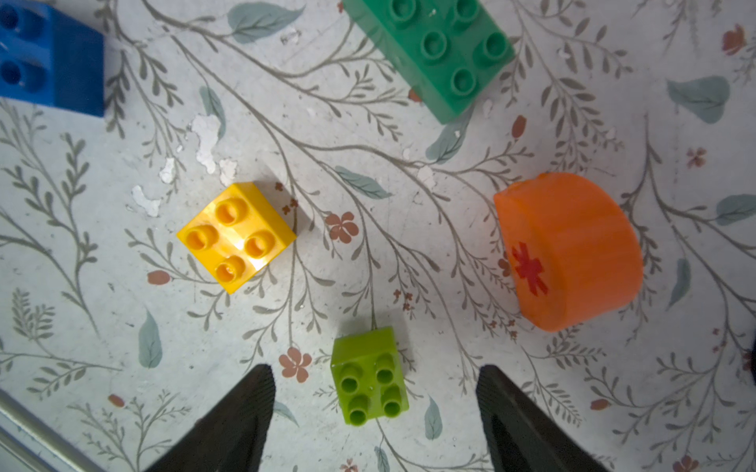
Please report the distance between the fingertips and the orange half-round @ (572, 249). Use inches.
around 3.4 in
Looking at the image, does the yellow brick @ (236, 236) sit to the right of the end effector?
no
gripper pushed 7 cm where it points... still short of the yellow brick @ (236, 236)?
no
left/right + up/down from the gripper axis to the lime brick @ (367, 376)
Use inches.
0.2 in left, then 0.9 in down
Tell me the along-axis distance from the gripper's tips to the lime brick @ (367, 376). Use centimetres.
around 1.9 cm
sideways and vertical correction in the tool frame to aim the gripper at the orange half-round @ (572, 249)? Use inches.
2.9 in right, then 1.5 in up
